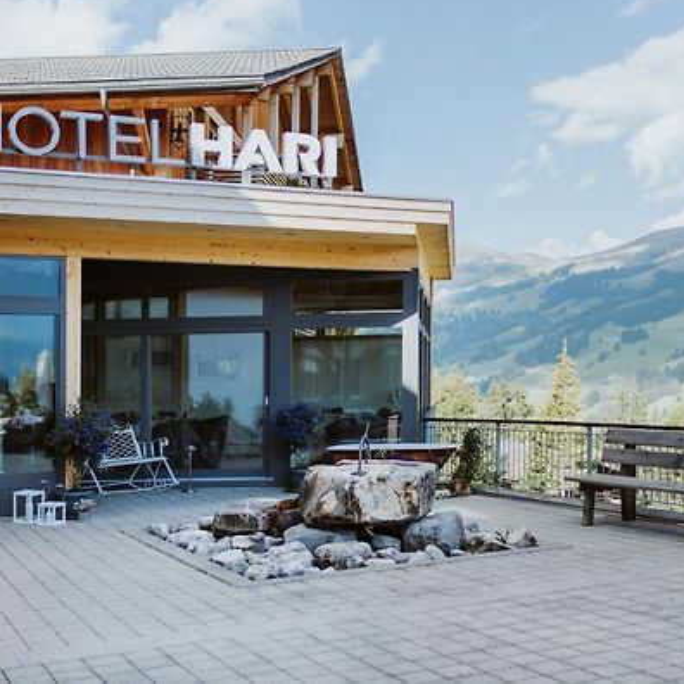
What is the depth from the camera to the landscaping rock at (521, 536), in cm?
856.2
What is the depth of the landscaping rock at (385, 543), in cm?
844.9
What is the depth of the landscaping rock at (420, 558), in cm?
794.1
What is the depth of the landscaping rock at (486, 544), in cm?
852.3
